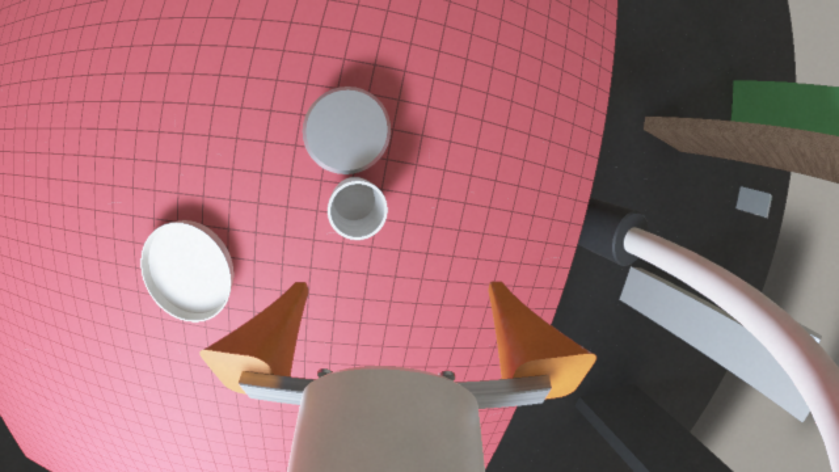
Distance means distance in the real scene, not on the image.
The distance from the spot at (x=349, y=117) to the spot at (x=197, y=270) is 24 cm.
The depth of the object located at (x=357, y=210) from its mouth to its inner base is 6 cm.
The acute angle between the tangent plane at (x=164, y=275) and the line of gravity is 90 deg.
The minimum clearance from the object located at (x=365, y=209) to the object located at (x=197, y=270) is 13 cm.
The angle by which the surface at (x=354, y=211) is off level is 1 deg.
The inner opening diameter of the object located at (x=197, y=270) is 12 cm.
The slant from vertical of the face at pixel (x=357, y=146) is 90 deg.
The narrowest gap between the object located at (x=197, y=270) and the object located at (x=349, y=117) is 14 cm.
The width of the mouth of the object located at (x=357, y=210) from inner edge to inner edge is 5 cm.
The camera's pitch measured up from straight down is 21 deg.
